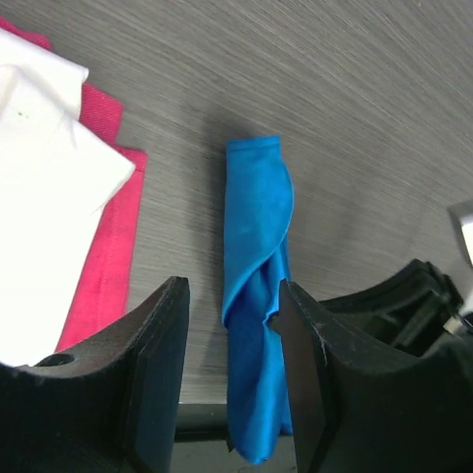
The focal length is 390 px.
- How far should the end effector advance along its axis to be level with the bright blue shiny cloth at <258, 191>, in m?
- around 0.117 m
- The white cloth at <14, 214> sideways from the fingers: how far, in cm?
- left by 11.7 cm
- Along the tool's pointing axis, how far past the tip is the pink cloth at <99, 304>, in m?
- around 0.063 m
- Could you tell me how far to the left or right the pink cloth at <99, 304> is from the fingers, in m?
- left by 0.101 m
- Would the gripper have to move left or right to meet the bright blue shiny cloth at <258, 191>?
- right
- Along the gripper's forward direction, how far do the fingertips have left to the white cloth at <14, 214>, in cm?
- around 6.0 cm
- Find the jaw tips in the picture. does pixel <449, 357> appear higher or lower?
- lower
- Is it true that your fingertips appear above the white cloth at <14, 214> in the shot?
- no
